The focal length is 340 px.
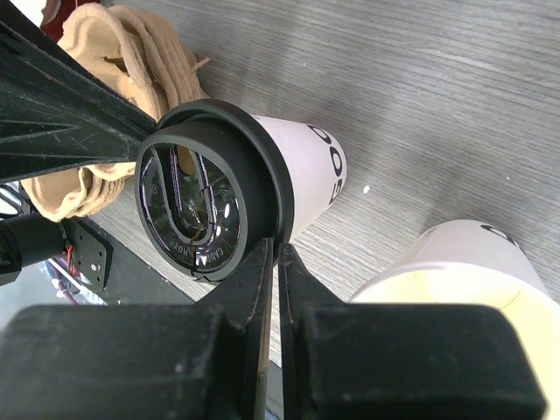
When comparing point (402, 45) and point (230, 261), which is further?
point (402, 45)

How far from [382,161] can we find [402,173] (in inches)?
0.58

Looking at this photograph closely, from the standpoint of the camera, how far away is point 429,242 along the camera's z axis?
15.7 cm

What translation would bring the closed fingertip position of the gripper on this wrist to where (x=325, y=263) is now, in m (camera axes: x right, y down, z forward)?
(0.037, 0.024, 0.117)

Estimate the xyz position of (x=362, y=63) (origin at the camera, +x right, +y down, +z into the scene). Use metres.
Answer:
(0.052, -0.093, 0.216)

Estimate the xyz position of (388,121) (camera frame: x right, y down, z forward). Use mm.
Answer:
(68, -56, 217)

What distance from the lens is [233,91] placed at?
271mm

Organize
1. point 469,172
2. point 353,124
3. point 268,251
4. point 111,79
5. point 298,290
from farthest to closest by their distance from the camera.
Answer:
point 111,79
point 353,124
point 469,172
point 268,251
point 298,290

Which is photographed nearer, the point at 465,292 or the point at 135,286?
the point at 465,292

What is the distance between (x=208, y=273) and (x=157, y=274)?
0.824 ft

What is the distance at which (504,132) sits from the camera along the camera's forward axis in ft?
0.613

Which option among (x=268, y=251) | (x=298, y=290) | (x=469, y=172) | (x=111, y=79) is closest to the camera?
(x=298, y=290)

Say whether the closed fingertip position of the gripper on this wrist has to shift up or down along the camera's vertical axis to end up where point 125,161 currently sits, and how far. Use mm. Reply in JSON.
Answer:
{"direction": "up", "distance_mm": 41}

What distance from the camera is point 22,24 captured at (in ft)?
0.406

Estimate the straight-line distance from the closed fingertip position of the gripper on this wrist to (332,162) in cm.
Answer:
8.0

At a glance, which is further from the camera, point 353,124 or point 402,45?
point 353,124

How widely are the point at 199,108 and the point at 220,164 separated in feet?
0.107

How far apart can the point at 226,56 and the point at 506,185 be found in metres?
0.214

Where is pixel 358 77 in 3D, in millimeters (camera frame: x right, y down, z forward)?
(49, -85, 220)

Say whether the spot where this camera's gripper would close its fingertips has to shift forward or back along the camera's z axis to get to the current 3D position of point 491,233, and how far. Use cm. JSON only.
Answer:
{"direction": "forward", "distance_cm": 2.2}

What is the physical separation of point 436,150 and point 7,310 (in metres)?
0.788

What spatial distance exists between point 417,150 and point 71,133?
0.611ft

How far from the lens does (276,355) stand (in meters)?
0.317

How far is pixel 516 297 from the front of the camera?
20.0 centimetres

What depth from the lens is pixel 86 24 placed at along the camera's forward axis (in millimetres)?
215

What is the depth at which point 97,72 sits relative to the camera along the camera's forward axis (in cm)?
25.7

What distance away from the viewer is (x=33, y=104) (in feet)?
0.411
